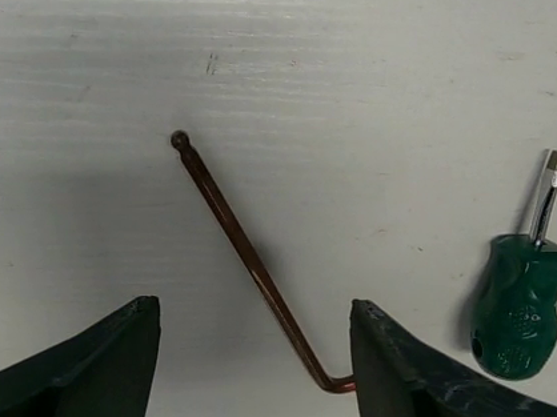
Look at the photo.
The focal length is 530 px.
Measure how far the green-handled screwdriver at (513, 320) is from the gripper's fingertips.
approx. 4.7 inches
